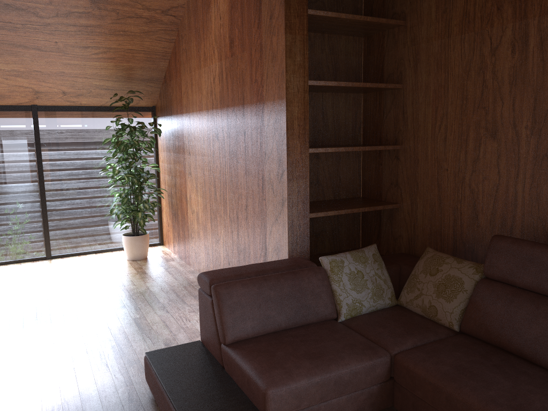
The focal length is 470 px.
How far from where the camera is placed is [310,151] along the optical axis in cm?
272

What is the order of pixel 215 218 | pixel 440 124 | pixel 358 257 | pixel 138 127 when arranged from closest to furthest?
pixel 358 257 < pixel 440 124 < pixel 215 218 < pixel 138 127

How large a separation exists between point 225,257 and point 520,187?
215 cm

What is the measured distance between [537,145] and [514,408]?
1222 mm

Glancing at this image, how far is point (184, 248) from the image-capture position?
4.66 m

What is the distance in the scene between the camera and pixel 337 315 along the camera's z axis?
2.44 meters

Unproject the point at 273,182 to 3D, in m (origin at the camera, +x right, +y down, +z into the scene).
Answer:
(-0.05, -0.15, 2.82)

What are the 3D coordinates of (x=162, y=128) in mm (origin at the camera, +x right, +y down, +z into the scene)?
(-1251, -837, 4993)

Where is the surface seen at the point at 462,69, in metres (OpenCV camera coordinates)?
(0.98, -0.75, 2.57)

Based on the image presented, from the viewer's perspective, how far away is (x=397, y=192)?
311 centimetres

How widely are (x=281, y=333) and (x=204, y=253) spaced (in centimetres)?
201

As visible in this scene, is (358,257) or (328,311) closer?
(328,311)

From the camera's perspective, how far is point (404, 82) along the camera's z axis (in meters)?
2.96

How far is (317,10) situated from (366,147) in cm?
83

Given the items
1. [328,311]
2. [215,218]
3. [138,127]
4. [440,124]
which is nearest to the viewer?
[328,311]

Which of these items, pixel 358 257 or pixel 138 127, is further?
pixel 138 127

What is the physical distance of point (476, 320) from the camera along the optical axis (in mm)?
2169

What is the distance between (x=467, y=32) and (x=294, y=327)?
1.78 m

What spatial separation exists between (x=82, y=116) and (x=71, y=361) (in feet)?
9.82

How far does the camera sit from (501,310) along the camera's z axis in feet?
6.85

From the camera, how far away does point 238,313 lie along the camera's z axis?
2194mm

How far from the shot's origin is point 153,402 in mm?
2253

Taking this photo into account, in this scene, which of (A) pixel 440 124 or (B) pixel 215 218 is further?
(B) pixel 215 218
